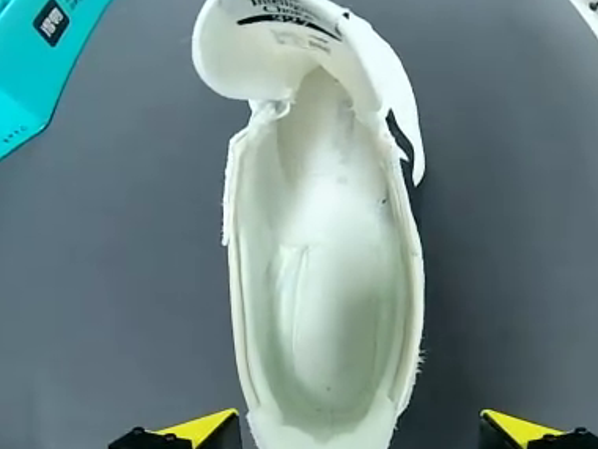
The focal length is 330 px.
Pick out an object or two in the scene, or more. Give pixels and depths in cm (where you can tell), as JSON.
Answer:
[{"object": "black table", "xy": [570, 219], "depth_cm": 20.0}, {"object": "white shoe", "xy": [326, 267]}]

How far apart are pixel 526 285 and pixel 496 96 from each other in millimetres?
166

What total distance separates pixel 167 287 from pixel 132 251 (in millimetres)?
45

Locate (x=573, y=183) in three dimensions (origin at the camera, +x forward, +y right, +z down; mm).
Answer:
(208, 223, -48)

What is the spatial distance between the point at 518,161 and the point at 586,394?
196 millimetres

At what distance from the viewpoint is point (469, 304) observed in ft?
0.633

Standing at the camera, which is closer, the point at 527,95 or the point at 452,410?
the point at 452,410

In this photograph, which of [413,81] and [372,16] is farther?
[372,16]

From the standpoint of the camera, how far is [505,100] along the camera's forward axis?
0.237 meters

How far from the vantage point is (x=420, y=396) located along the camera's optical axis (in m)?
0.180

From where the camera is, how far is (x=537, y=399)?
0.165 m

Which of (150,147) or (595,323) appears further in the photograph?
(150,147)

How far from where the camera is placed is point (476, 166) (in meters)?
0.221

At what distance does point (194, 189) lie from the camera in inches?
9.55

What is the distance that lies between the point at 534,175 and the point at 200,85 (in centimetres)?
29.1

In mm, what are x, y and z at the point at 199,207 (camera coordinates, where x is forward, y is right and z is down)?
(238, -73, -15)

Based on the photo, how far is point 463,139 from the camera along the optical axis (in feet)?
0.751

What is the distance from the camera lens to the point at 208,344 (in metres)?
0.208
